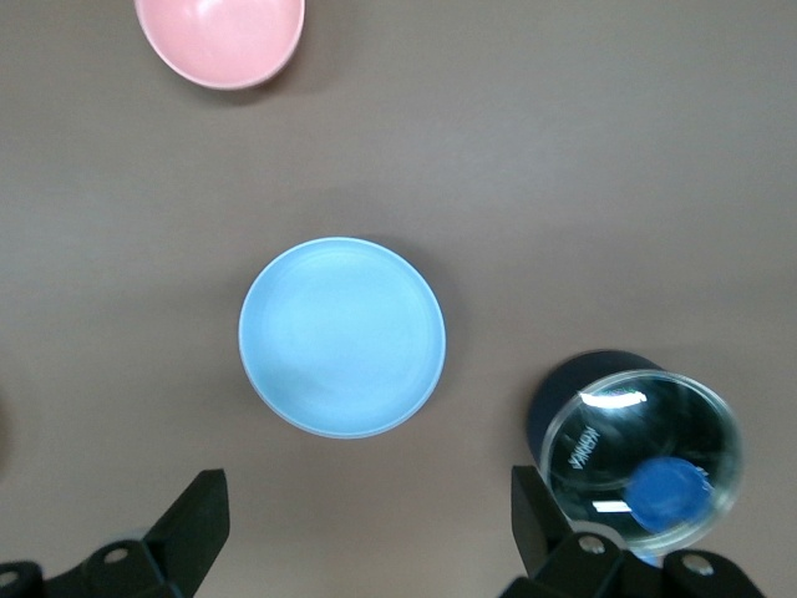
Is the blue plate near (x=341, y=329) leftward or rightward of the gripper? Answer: left
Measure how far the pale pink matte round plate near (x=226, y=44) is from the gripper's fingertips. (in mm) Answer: 413
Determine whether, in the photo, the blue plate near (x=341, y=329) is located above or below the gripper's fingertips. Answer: above
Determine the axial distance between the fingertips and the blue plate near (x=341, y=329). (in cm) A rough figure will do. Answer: 32
